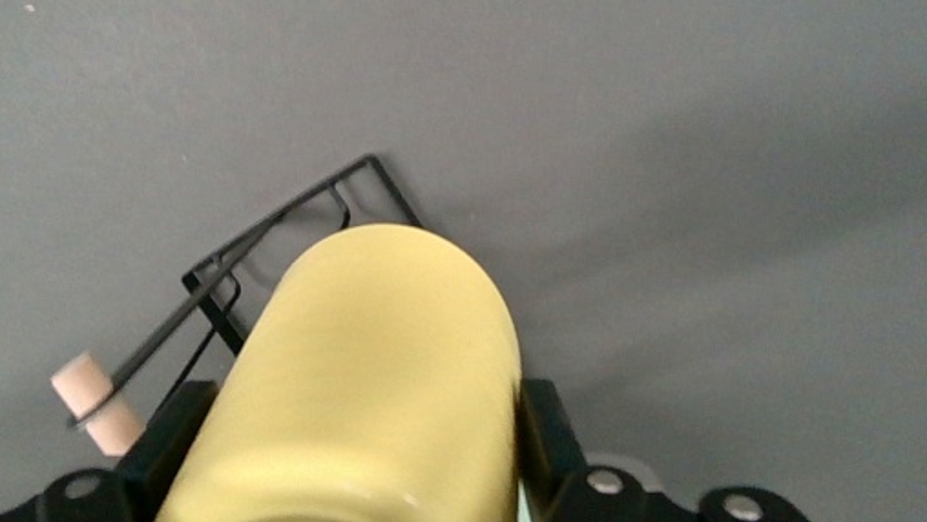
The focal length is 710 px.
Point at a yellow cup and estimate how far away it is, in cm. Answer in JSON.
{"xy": [347, 477], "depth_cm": 9.9}
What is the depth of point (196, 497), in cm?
10.5
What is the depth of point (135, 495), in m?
0.118
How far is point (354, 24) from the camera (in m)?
0.351
